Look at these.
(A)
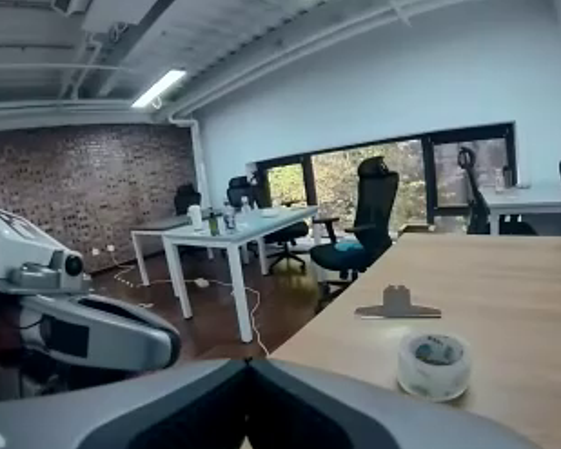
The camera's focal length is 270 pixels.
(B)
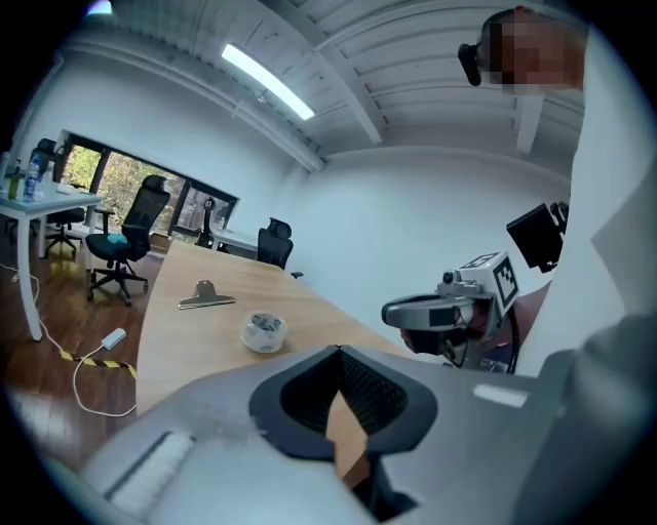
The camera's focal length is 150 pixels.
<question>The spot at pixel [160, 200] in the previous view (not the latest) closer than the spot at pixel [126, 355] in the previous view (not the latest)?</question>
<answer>no</answer>
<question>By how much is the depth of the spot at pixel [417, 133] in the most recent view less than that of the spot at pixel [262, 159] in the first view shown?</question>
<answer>2.77m</answer>
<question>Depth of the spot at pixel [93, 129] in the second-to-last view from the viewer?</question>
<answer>3.56m</answer>
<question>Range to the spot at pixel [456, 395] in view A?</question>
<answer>0.32m</answer>
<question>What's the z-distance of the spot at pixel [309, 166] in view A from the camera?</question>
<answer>3.87m</answer>
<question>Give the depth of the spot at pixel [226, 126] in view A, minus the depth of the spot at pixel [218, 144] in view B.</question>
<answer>2.61m</answer>
